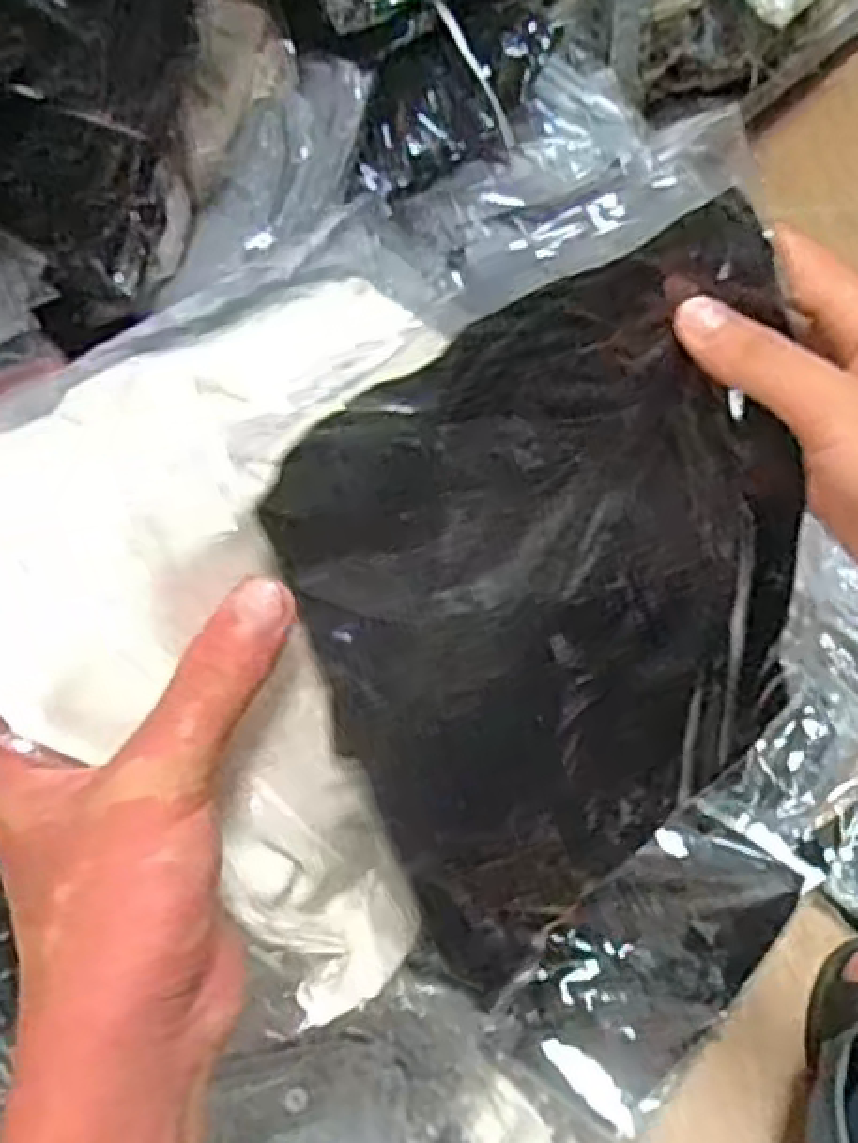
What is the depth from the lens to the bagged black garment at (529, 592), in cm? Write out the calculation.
Edges: (735, 191), (478, 992)
Physical size across the view ≈ 29.7 cm
Size in pixels = √((735 - 478)² + (992 - 191)²) = 841 px
Focal length ≈ 1120 px
Depth = focal length · physical size / size in pixels = 1120 · 29.7 / 841 = 39.6 cm
